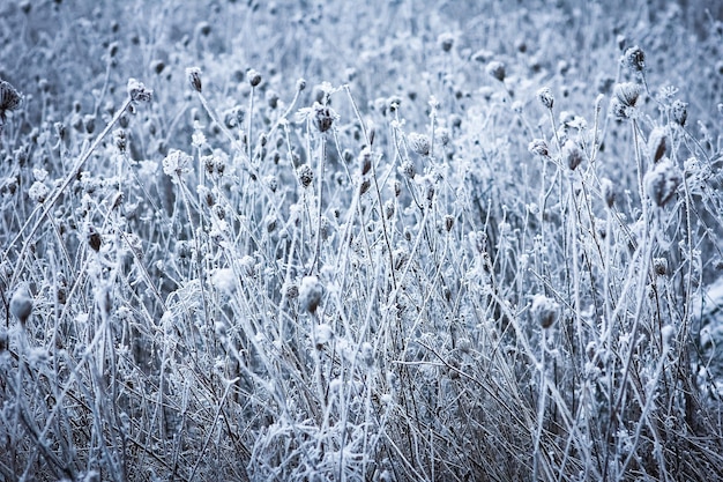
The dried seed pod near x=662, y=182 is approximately 1.1 inches in width.
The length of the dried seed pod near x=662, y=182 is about 1.5 inches.
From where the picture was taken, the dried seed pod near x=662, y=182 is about 31.5 inches away.
